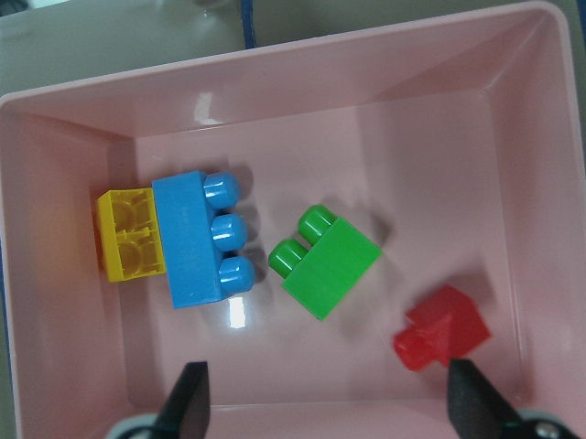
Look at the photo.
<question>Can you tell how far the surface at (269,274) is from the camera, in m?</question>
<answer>0.331 m</answer>
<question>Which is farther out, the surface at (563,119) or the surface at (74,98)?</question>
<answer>The surface at (74,98)</answer>
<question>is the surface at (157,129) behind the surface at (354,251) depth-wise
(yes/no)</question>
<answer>Yes</answer>
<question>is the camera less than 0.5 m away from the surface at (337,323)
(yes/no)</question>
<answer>Yes</answer>
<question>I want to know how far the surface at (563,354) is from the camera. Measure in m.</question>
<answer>0.233 m</answer>
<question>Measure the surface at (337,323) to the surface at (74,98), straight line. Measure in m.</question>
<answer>0.236 m</answer>
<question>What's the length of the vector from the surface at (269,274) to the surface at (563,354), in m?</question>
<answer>0.196 m</answer>
